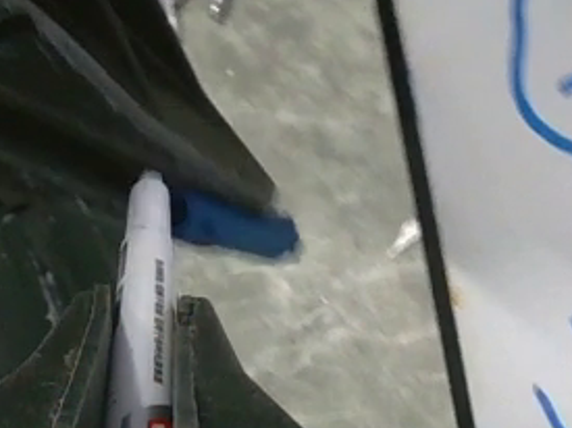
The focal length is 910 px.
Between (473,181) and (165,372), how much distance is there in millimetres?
145

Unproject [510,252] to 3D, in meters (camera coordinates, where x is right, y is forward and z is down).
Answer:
(0.059, 0.248, 0.010)

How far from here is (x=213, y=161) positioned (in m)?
0.191

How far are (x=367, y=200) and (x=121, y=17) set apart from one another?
219 millimetres

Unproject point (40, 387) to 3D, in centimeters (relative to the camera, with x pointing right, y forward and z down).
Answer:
(-2.8, 9.9, 1.9)

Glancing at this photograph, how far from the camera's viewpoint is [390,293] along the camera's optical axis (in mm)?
385

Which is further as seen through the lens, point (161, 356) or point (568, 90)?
point (568, 90)

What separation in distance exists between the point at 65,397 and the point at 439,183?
169 millimetres

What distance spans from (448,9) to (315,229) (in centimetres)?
19.0

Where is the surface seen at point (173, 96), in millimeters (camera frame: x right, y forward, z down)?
(-25, 193, -25)

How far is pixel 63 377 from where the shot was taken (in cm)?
10.2

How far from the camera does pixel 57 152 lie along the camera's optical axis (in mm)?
178

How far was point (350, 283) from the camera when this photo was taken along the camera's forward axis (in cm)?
39.4

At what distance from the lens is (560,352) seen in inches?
9.95

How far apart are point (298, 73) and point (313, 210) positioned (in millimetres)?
66

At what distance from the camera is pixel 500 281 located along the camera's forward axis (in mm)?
253

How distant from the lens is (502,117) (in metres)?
0.234

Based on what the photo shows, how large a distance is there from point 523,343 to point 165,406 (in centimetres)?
16.9

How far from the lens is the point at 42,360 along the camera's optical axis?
10.7cm
